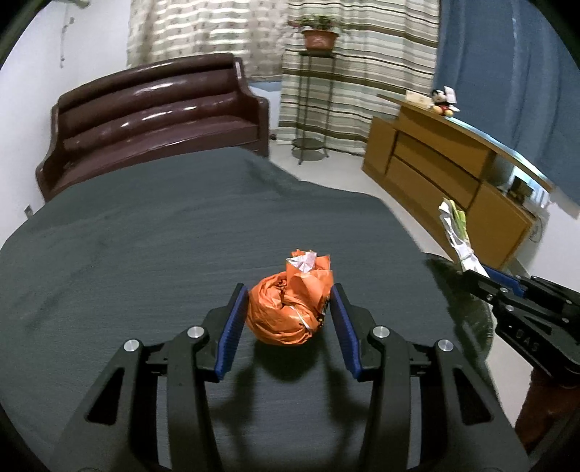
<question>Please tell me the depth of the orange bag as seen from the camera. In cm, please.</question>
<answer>10.5 centimeters</answer>
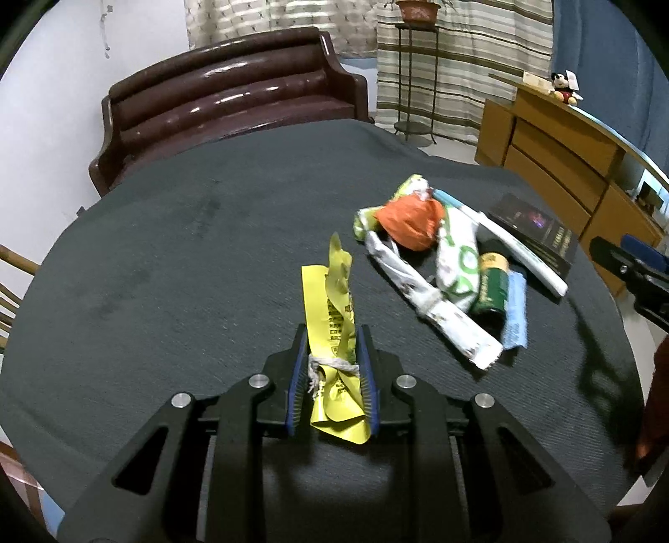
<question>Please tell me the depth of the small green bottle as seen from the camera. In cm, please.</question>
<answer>12.5 centimeters</answer>
